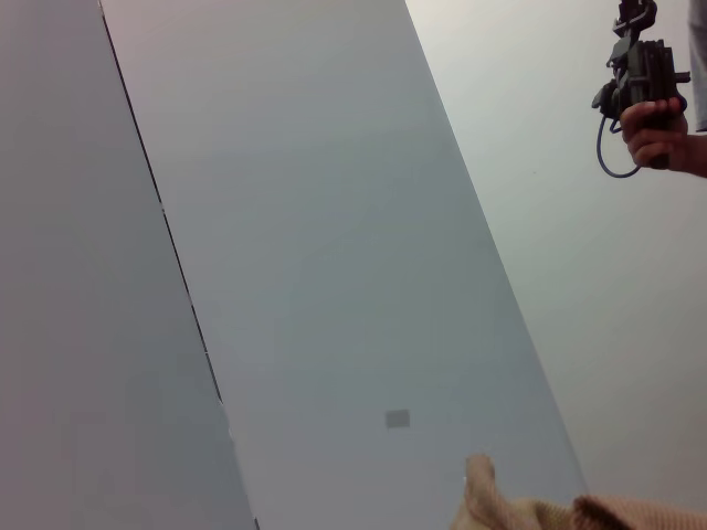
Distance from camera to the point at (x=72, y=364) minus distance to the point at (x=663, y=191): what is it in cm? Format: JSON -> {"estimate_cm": -83.1}
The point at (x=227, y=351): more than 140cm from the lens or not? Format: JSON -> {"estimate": false}
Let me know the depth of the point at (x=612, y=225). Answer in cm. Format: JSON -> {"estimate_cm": 160.9}
